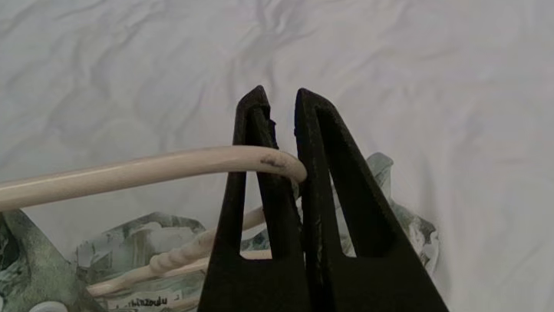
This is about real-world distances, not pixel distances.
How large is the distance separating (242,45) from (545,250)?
0.364 m

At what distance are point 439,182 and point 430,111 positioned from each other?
8.2cm

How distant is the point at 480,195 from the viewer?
0.487m

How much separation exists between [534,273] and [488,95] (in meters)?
0.188

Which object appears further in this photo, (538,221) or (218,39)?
(218,39)

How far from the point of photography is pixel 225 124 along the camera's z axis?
0.519 m

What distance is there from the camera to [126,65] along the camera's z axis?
0.538 meters

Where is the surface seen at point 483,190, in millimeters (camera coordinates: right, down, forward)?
(196, 32, 489)

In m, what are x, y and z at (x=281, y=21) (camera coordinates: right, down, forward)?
(0.005, -0.159, 0.577)

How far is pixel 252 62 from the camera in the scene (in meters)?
0.551

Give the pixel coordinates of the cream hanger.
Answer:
(103, 179)

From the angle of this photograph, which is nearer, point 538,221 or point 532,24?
point 538,221

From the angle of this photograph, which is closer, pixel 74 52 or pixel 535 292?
pixel 535 292

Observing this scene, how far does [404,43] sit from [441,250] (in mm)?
239

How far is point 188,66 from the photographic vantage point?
545 mm

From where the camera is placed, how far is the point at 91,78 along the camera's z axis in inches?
20.64

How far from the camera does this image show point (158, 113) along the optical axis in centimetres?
51.7

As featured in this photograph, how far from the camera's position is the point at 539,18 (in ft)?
1.935
